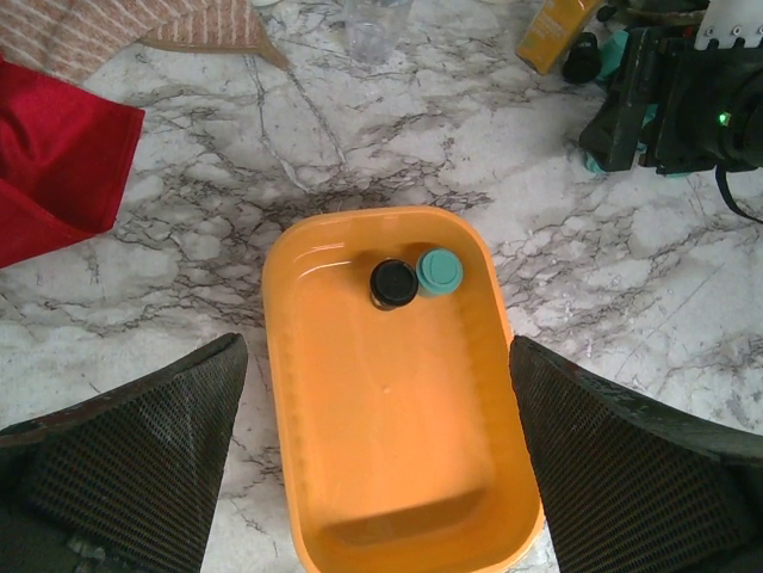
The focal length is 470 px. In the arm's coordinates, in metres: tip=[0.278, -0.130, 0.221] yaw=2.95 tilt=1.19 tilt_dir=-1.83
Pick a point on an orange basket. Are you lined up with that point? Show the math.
Orange basket: pixel (409, 474)
Where the gripper would land if lowered straight down: (322, 398)
Gap right in the picture ≈ 0.067 m
Gap up in the picture ≈ -0.054 m
Picture right, in the arm's axes = (cos(yaw), sin(yaw)) = (cos(2.95), sin(2.95)) = (-0.982, 0.190)
Picture up, in the arm's axes = (-sin(yaw), cos(yaw)) = (-0.190, -0.982)
Move = gap right * picture right + gap up * picture up = 0.067 * (-0.982, 0.190) + (-0.054) * (-0.190, -0.982) = (-0.056, 0.066) m
Goal = tip + move = (0.278, -0.130) + (-0.056, 0.066) = (0.222, -0.064) m
Distance to move = sqrt((-0.056)^2 + 0.066^2) = 0.087 m
Lined up (within 0.02 m)? 0.087 >= 0.02, so no
